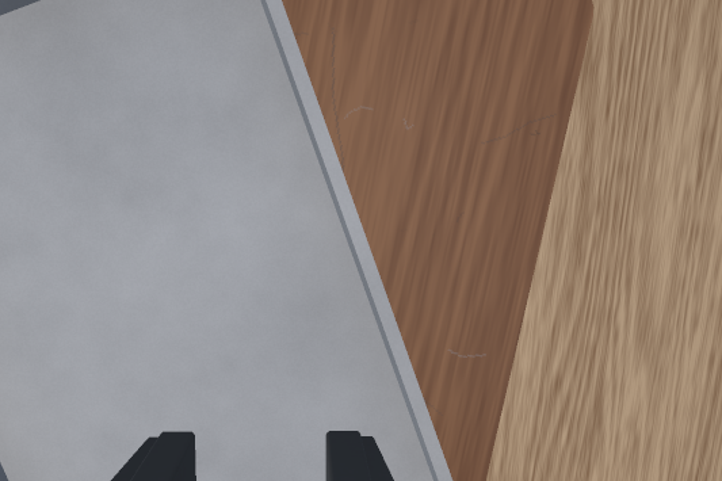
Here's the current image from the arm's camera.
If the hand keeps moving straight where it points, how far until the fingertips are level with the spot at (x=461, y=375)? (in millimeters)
86
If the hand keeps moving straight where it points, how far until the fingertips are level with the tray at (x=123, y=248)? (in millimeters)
81
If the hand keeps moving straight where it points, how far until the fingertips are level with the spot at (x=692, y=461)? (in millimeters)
88
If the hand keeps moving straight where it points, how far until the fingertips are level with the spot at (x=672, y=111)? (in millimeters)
88
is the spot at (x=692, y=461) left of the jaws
No.
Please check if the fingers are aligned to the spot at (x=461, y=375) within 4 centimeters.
No.
